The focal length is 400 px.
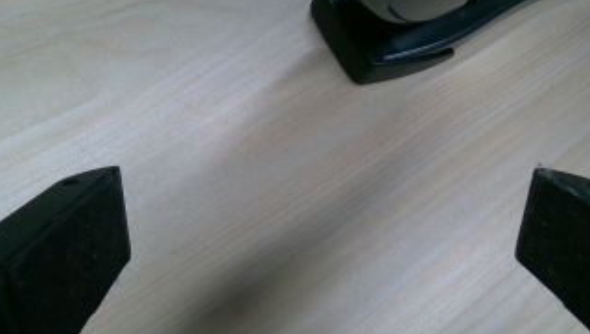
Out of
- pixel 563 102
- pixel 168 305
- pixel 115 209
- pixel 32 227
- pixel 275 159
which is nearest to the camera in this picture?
pixel 32 227

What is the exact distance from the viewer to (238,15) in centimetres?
17.2

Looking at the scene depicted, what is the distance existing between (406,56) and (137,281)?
0.132 metres

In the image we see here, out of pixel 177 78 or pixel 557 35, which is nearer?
pixel 177 78

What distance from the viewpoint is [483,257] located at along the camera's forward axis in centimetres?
15.6

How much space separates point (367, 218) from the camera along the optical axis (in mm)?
153

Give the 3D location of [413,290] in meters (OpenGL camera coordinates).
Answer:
(0.044, -0.046, -0.147)

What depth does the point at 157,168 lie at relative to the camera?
14.5 centimetres

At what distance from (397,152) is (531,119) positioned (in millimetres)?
69

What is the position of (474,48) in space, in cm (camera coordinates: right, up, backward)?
(8.4, 5.5, -18.8)

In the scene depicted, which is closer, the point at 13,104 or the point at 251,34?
the point at 13,104

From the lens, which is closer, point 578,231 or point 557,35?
point 578,231

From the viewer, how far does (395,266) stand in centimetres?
14.9

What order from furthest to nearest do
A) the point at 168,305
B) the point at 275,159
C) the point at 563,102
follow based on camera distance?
the point at 563,102 > the point at 275,159 > the point at 168,305

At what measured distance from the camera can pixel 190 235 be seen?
0.140 metres

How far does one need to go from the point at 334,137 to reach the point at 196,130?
54 millimetres

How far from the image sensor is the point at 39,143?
0.141 m

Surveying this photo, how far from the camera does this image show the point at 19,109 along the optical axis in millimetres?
144

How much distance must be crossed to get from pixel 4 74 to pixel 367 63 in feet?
0.449

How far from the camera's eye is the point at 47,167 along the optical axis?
0.139m

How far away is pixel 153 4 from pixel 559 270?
0.167 metres

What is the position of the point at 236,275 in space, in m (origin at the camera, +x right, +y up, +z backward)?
(-0.020, -0.038, -0.138)

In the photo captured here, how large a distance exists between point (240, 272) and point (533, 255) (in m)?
0.090
